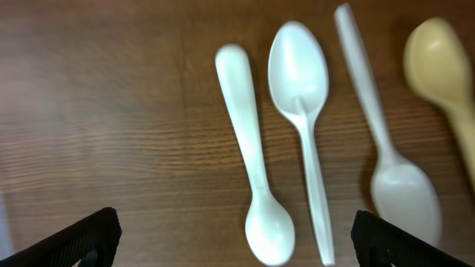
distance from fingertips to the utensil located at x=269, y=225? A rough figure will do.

8 centimeters.

